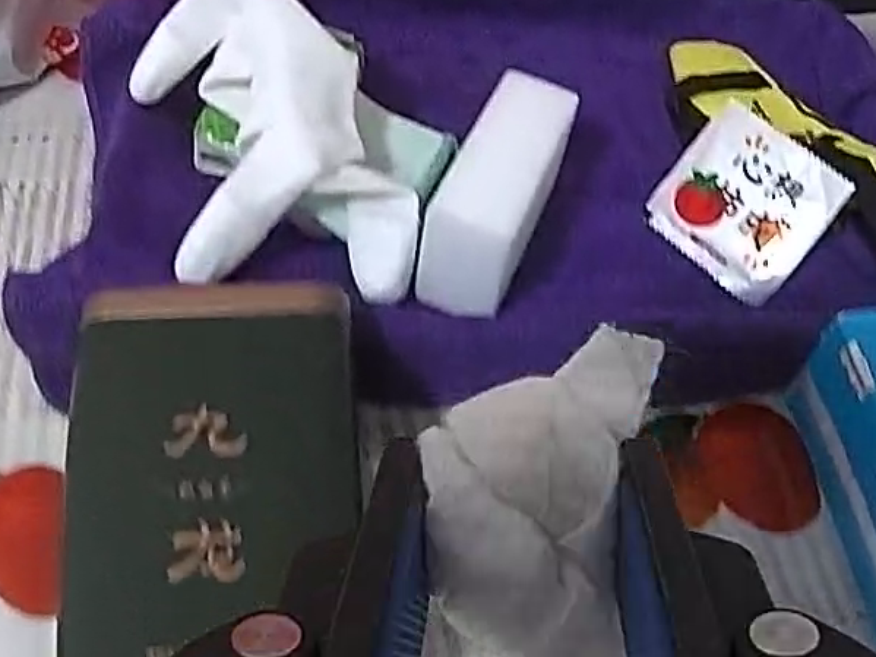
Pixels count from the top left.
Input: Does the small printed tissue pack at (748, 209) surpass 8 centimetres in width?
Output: No
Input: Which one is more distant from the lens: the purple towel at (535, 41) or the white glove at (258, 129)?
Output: The purple towel
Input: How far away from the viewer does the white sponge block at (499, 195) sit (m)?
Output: 0.294 metres
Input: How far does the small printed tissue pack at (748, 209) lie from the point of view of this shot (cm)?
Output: 34.5 centimetres
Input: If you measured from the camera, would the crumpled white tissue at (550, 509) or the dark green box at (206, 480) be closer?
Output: The crumpled white tissue
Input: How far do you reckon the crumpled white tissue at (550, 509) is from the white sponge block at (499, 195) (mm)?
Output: 181 millimetres
